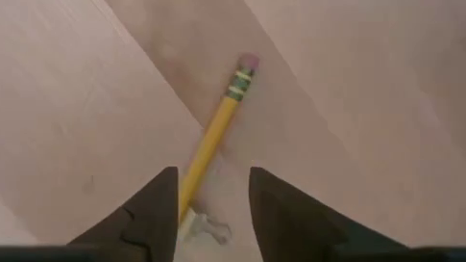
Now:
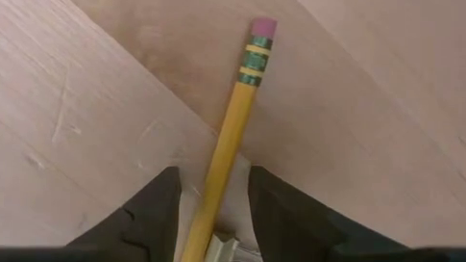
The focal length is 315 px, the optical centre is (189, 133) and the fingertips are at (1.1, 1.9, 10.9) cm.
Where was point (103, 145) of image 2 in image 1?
[118, 126]
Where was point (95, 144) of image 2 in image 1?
[113, 123]
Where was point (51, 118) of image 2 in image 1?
[83, 100]
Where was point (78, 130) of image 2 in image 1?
[101, 111]
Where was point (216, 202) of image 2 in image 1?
[194, 184]
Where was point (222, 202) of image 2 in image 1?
[199, 185]
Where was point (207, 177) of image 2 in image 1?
[191, 163]
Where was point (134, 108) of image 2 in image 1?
[147, 102]
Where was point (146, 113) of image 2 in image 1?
[156, 107]
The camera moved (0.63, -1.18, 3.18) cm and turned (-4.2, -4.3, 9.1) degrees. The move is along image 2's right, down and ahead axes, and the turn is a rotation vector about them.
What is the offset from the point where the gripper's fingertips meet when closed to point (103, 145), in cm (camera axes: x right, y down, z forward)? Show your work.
In image 1: (118, 126)
Lens distortion: small
Corrected for the turn = (118, 126) rotated by (4.2, 4.3, -9.1) degrees = (140, 113)
Shift in x = 140 − 103 = 37 px
Pixels from centre = 140 − 189 = -49 px
Depth = (focal length × move right − pixels from centre × move ahead) / shift = (315 × 0.63 − (-49) × 3.18) / 37 = (198.45 − (-155.82)) / 37 = 354.27 / 37 = 9.6 cm
Right of the camera = (x − centre x) × depth / focal length = (103 − 189) × 9.6 / 315 = -2.6 cm
Down from the camera = (y − centre y) × depth / focal length = (145 − 133) × 9.6 / 315 = 0.4 cm
Offset = (right, down, depth) − fingertips = (-2.6, 0.4, 9.6) − (1.1, 1.9, 10.9) = (-3.7, -1.5, -1.3) cm
Between the fingers? no
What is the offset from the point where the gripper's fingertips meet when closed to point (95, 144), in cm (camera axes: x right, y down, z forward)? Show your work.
In image 1: (113, 123)
Lens distortion: small
Corrected for the turn = (113, 123) rotated by (4.2, 4.3, -9.1) degrees = (135, 110)
Shift in x = 135 − 95 = 40 px
Pixels from centre = 135 − 189 = -54 px
Depth = (focal length × move right − pixels from centre × move ahead) / shift = (315 × 0.63 − (-54) × 3.18) / 40 = (198.45 − (-171.72)) / 40 = 370.17 / 40 = 9.3 cm
Right of the camera = (x − centre x) × depth / focal length = (95 − 189) × 9.3 / 315 = -2.8 cm
Down from the camera = (y − centre y) × depth / focal length = (144 − 133) × 9.3 / 315 = 0.3 cm
Offset = (right, down, depth) − fingertips = (-2.8, 0.3, 9.3) − (1.1, 1.9, 10.9) = (-3.9, -1.6, -1.6) cm
Between the fingers? no
